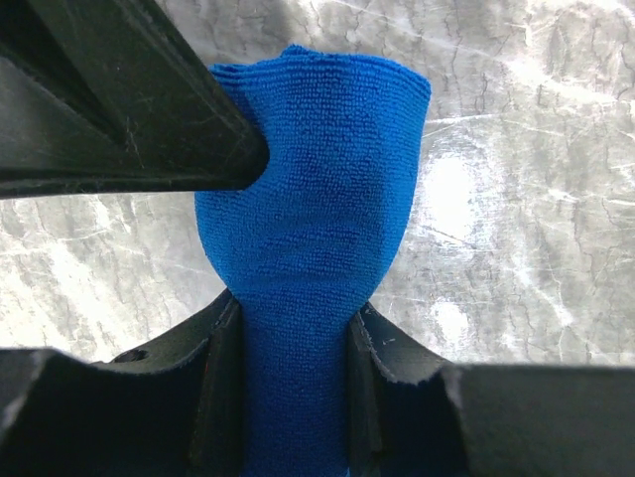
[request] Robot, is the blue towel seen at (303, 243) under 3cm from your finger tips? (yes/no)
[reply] no
